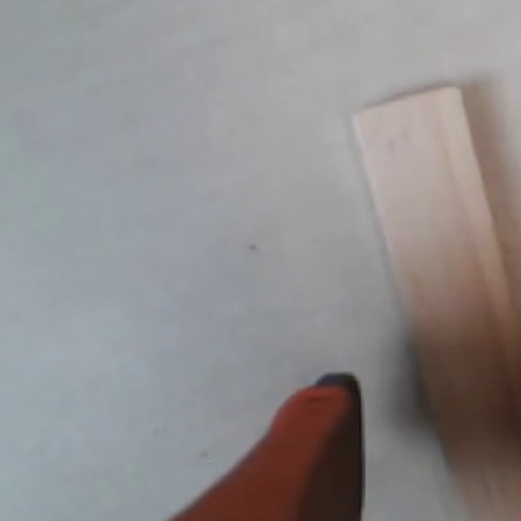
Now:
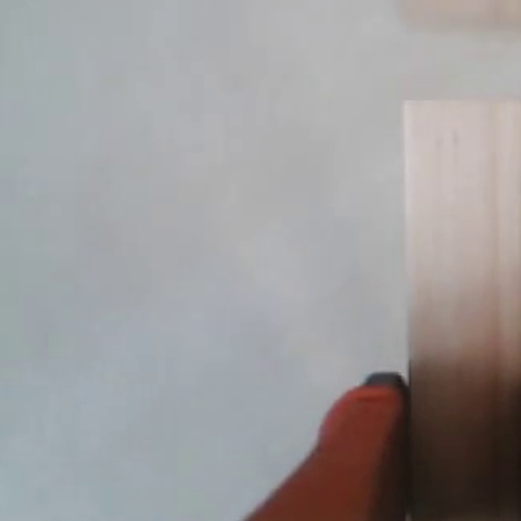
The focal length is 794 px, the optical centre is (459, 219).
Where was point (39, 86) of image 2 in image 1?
out of view
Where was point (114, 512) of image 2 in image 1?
[69, 71]
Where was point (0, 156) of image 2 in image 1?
out of view
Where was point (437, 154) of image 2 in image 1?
moved
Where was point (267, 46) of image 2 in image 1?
out of view
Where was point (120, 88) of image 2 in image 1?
out of view
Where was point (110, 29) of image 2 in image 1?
out of view
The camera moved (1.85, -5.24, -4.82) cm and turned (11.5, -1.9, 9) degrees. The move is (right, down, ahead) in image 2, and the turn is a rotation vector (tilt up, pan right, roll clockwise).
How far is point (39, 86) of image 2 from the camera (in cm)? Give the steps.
Match in image 1: out of view, so can't triangulate
Depth by eye ≈ 18.3 cm
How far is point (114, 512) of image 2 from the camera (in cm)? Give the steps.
Match in image 1: (69, 71)
Lens distortion: small
Without the rotation = (69, 71) rotated by (-11.5, 1.9, -9) degrees = (99, 291)
Disparity in y = 291 − 512 = -221 px
Pixels from centre = 291 − 219 = 72 px
Depth = (focal length × move down − pixels from centre × move ahead) / disparity = (794 × (-5.24) − 72 × (-4.82)) / (-221) = (-4160.56 − (-347.04)) / (-221) = -3813.52 / (-221) = 17.3 cm
